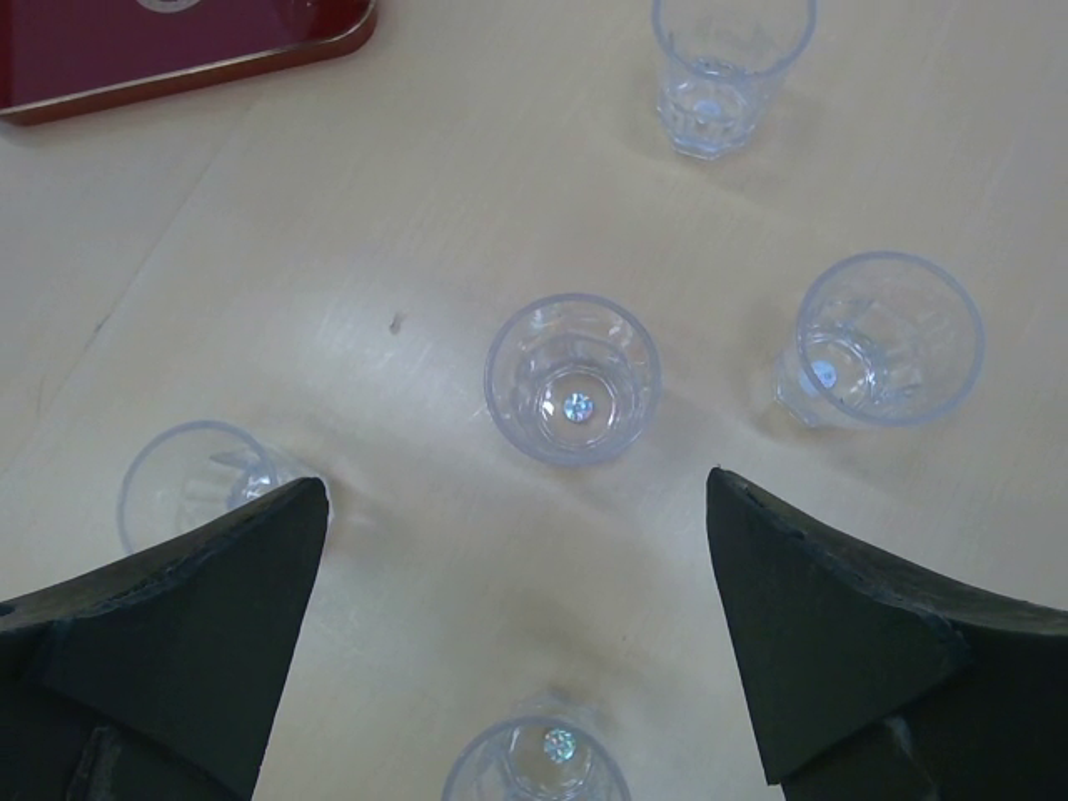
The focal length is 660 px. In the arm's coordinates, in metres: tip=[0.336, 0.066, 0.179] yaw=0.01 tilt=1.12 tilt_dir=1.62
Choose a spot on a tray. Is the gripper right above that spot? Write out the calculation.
Tray: pixel (186, 50)
Where the gripper would land: (556, 530)
Offset right in the picture ≈ -0.199 m
Offset up in the picture ≈ 0.260 m
Picture right, in the arm's axes = (cos(yaw), sin(yaw)) = (cos(0.01), sin(0.01)) = (1.000, 0.010)
Picture up, in the arm's axes = (-sin(yaw), cos(yaw)) = (-0.010, 1.000)
Move = offset right × picture right + offset up × picture up = -0.199 × (1.000, 0.010) + 0.260 × (-0.010, 1.000) = (-0.202, 0.258) m
New position = tip + move = (0.336, 0.066) + (-0.202, 0.258) = (0.134, 0.324) m
Length of the move = √((-0.202)² + 0.258²) = 0.328 m
Lined up (within 0.02 m)? 0.328 ≥ 0.02, so no
